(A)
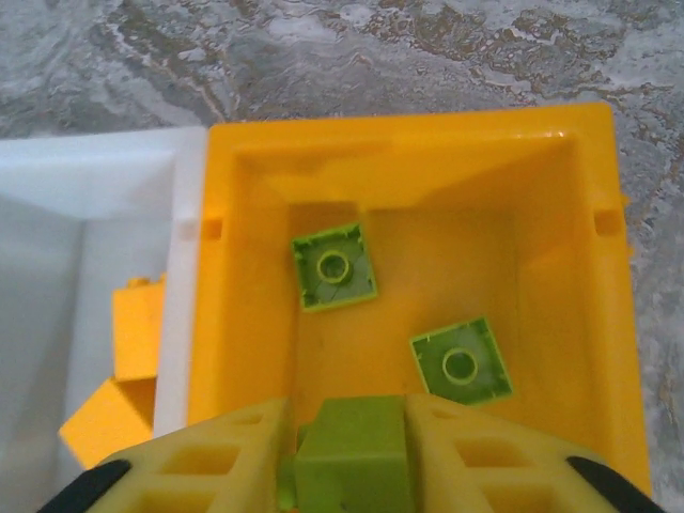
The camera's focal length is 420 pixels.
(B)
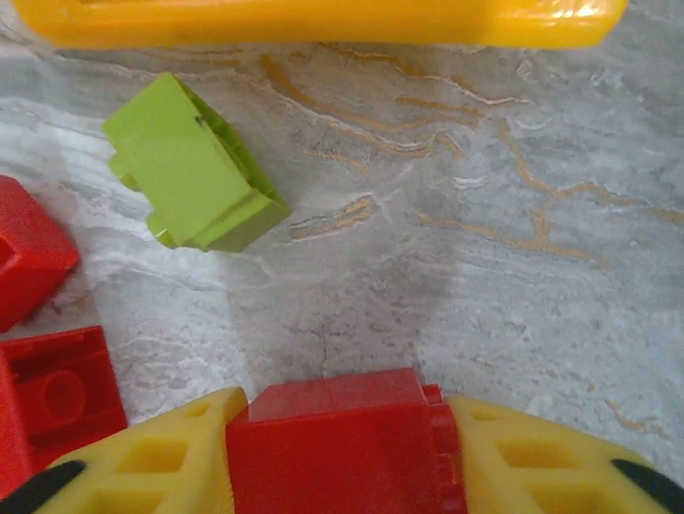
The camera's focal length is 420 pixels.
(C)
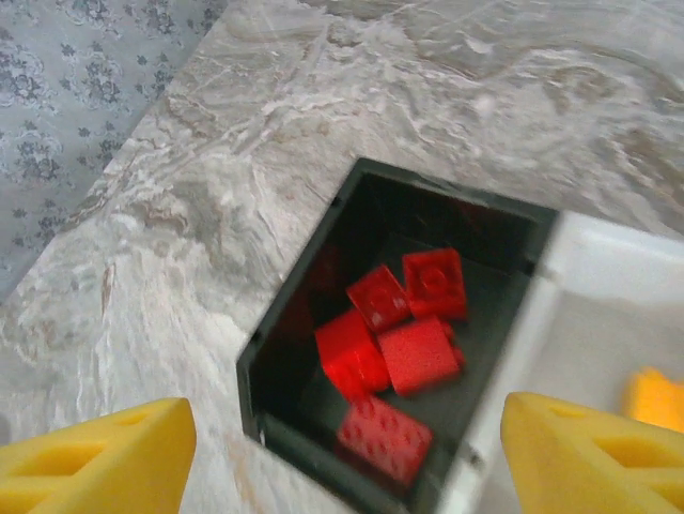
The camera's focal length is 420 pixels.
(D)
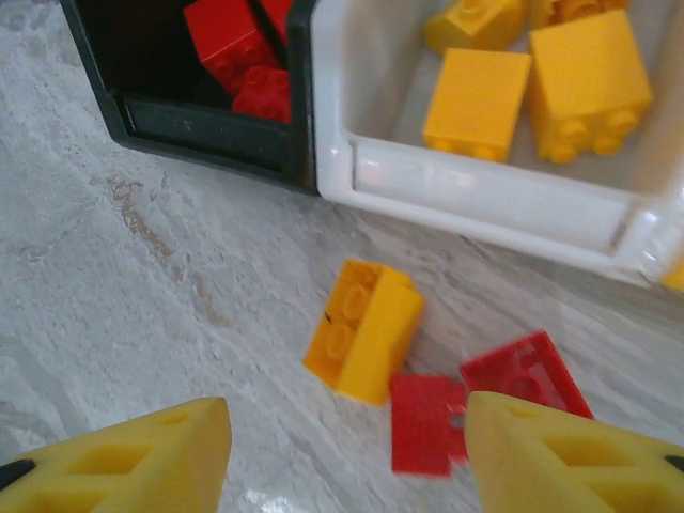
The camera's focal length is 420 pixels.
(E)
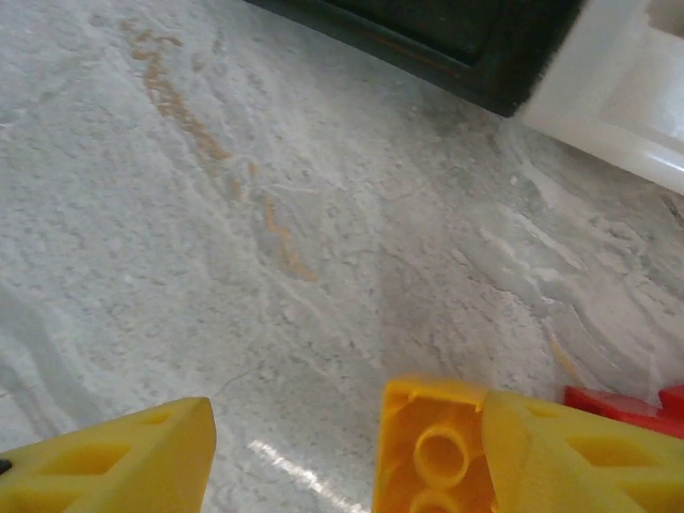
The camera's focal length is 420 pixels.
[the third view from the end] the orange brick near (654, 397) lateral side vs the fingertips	right
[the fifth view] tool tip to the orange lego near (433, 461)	3.3 cm
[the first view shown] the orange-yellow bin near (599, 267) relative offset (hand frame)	right: 6.6 cm, up: 2.3 cm and forward: 2.8 cm
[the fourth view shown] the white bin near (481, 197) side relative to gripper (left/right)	right
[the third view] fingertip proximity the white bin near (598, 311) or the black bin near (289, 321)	the black bin
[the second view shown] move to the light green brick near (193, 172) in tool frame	left: 3.1 cm, up: 5.2 cm and forward: 1.3 cm
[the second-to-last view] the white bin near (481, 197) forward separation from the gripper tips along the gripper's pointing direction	6.7 cm
